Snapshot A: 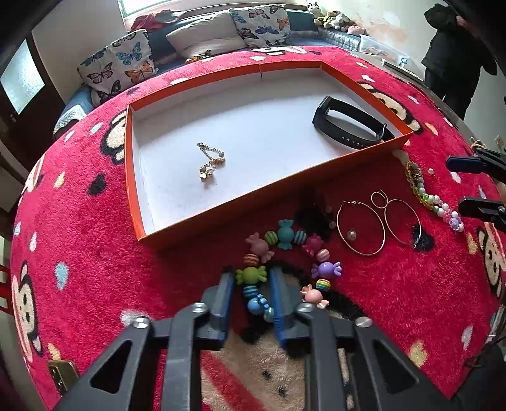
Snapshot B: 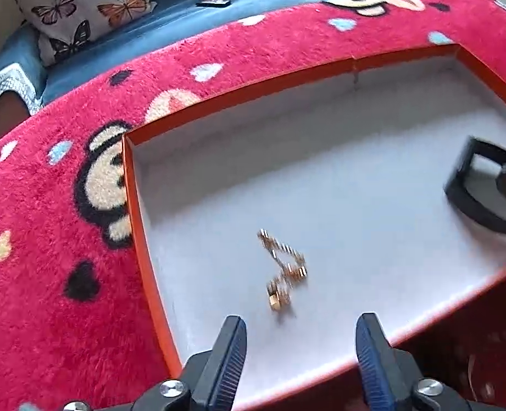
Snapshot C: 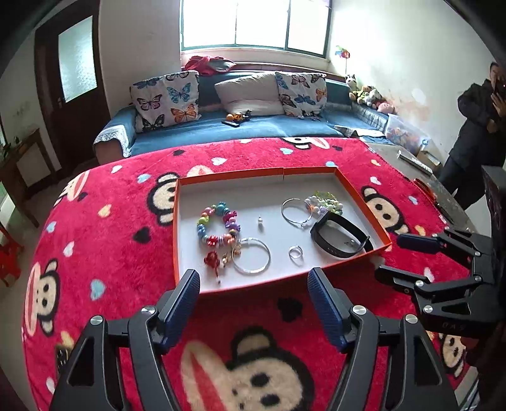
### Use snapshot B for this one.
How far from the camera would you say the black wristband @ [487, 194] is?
about 0.190 meters

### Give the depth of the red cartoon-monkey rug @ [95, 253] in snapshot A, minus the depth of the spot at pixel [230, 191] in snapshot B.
-0.087 meters

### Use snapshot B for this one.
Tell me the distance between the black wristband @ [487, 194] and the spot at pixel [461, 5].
about 0.348 meters

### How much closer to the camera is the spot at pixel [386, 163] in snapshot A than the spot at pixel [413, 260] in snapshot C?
0.078 meters

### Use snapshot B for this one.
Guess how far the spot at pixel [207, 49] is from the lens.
about 0.338 meters

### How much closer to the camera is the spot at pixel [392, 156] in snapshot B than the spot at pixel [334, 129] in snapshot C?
1.209 meters

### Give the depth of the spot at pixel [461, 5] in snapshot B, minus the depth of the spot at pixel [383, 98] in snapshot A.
0.118 meters

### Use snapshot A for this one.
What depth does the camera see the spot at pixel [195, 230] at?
about 0.127 meters

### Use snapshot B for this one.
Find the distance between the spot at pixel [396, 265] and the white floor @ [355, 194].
about 0.052 meters

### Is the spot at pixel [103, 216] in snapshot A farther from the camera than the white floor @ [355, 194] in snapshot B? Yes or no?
no

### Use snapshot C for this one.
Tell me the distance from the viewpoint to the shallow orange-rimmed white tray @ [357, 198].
about 0.309 meters

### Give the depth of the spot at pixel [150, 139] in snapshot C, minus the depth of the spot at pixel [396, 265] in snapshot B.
0.989 meters

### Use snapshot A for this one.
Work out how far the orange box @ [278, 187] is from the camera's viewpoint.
about 0.127 meters

